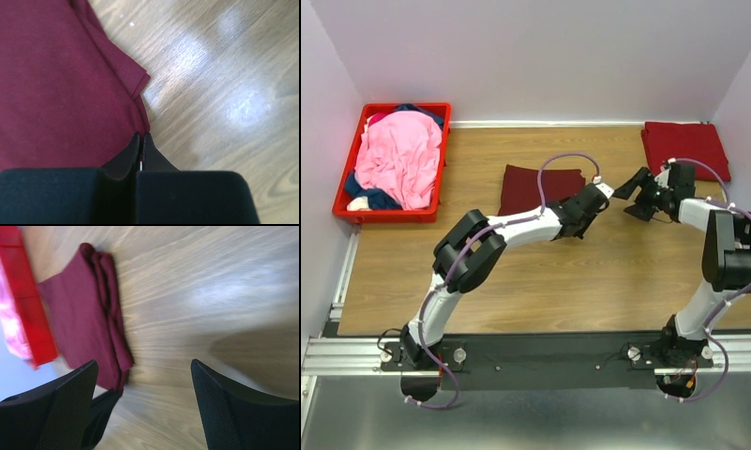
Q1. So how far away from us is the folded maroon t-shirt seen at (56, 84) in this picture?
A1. It's 15.4 centimetres away.

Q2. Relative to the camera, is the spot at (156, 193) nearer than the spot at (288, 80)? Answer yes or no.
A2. Yes.

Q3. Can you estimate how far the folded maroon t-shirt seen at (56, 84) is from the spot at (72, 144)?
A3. I get 5.4 centimetres.

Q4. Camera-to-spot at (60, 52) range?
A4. 14.8 centimetres.

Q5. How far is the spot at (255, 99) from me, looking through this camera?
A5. About 14.5 centimetres from the camera.

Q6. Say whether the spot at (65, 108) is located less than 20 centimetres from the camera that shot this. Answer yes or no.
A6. Yes.

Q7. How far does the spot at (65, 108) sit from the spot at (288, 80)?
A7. They're about 18.2 centimetres apart.

